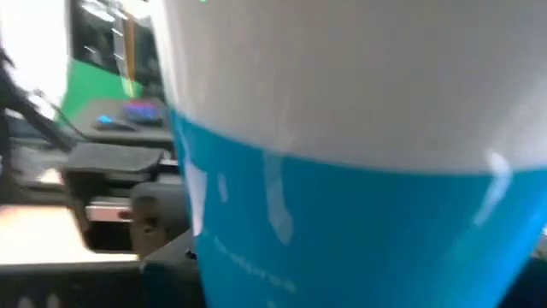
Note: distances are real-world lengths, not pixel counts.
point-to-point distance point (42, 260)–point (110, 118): 42.0 cm.
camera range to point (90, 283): 3.4 cm.
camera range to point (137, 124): 74.1 cm.
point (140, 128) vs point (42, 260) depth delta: 33.0 cm.
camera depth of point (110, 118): 72.0 cm.
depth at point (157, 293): 3.8 cm.
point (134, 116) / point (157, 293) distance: 82.8 cm.
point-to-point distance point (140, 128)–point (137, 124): 2.5 cm.
